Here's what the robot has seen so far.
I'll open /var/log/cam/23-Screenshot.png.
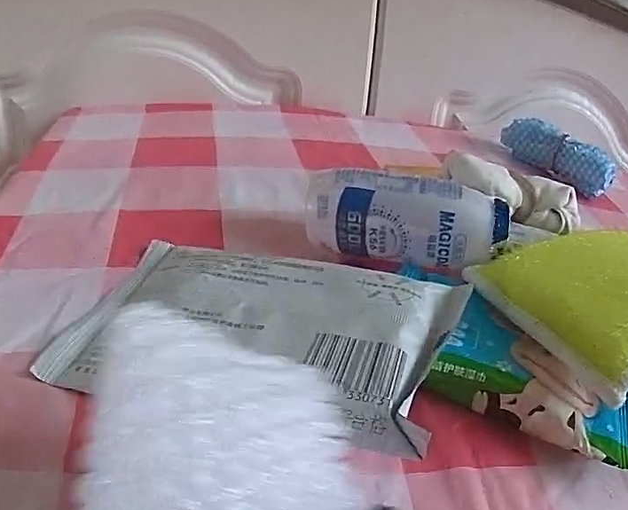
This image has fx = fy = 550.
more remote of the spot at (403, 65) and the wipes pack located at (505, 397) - The spot at (403, 65)
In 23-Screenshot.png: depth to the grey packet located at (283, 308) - 19.4 cm
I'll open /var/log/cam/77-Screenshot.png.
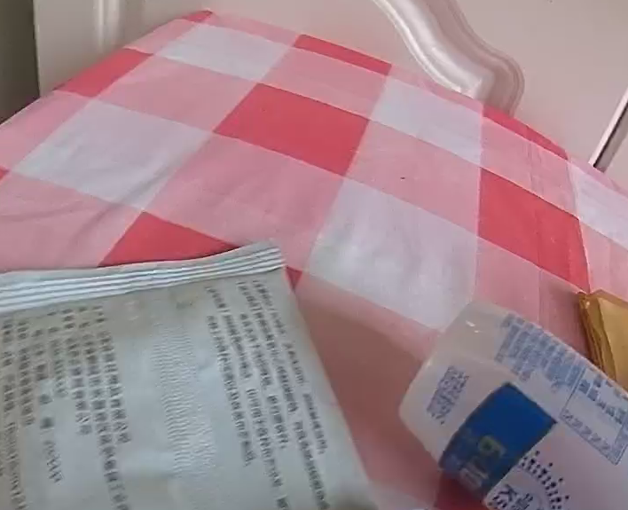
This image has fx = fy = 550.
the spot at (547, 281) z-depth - 20.3 cm
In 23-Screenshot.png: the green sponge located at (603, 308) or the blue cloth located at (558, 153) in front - The green sponge
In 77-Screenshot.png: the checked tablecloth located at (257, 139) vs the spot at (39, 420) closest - The spot at (39, 420)
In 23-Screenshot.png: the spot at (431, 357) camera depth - 17.9 cm
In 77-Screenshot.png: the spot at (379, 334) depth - 15.9 cm
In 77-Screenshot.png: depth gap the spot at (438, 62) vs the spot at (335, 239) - 12.2 cm
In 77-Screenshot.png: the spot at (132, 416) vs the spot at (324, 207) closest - The spot at (132, 416)
